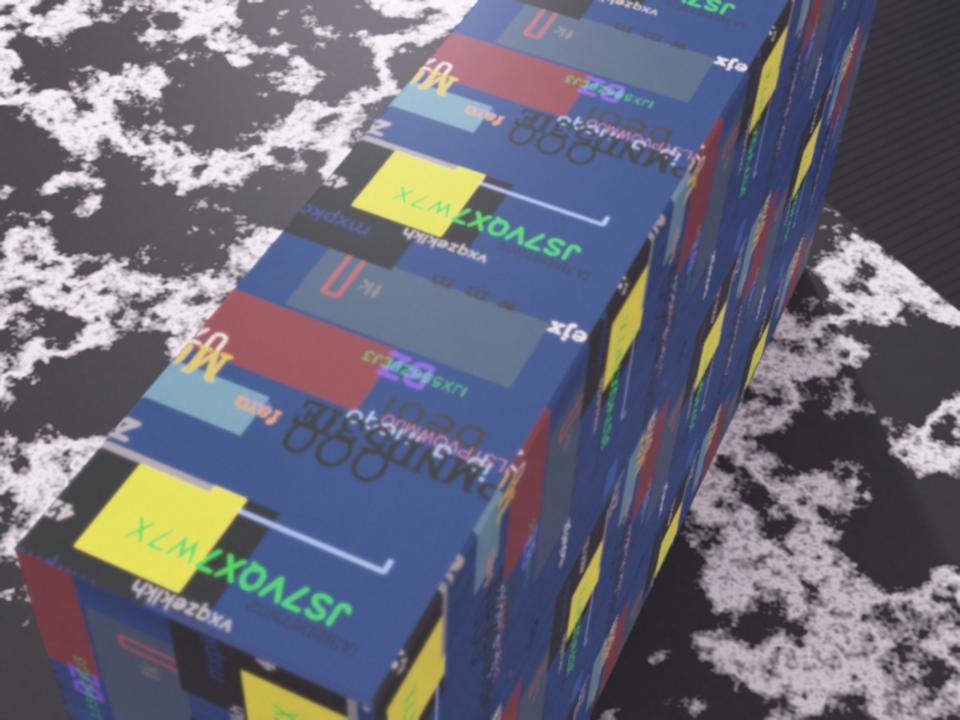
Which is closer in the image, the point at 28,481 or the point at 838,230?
the point at 28,481

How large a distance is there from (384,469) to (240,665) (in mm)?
35

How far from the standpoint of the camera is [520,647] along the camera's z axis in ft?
0.890

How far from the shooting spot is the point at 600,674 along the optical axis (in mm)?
388

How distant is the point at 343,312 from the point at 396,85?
1.153ft

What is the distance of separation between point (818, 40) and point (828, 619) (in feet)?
0.529

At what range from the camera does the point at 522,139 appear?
270 mm

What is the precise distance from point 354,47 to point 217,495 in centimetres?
40.4

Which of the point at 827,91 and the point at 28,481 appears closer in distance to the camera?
the point at 827,91

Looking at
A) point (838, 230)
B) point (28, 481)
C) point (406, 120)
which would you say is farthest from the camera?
point (838, 230)

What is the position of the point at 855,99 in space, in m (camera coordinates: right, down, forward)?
(0.486, -0.337, 1.975)

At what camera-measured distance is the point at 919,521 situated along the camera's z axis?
44.6 cm

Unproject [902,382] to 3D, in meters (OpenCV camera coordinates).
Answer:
(0.134, 0.007, 0.483)

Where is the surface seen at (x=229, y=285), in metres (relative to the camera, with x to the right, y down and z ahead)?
(-0.082, -0.024, 0.501)

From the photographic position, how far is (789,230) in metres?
0.436

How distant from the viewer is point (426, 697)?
0.217 m

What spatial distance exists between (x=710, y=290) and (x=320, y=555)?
152mm

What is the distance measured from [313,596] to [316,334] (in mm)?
48

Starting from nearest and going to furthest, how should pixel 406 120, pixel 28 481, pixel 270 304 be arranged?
pixel 270 304
pixel 406 120
pixel 28 481

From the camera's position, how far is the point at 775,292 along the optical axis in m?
0.458

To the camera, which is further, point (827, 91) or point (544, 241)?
point (827, 91)

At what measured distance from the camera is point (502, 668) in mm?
262

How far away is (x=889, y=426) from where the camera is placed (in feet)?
1.543
